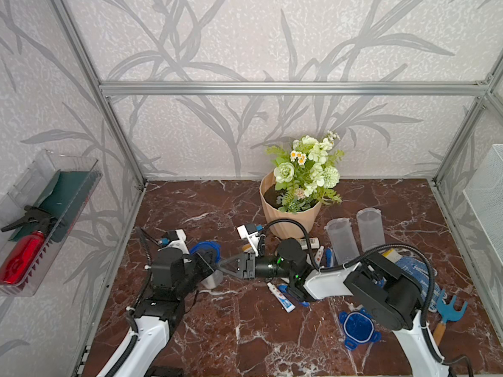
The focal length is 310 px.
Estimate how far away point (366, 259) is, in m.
0.60
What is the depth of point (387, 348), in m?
0.83
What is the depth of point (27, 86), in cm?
71.7
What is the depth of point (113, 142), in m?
1.08
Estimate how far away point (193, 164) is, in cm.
122.2
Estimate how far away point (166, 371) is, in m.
0.67
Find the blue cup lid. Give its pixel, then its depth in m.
(358, 326), 0.865 m
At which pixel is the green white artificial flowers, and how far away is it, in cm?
(305, 176), 85.9 cm
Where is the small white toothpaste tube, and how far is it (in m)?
(290, 308), 0.900 m
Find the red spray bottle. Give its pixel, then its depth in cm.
(18, 265), 59.0 cm
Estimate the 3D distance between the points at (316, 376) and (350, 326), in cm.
16.2
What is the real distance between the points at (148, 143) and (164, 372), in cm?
78.9
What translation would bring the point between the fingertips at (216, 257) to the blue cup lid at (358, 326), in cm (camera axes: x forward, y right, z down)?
1.4, 39.1, 19.5
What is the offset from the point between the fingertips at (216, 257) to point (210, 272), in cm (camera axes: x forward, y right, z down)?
-10.8, 0.6, 2.0
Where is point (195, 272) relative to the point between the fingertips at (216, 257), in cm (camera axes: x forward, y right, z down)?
-11.7, -2.6, 1.6
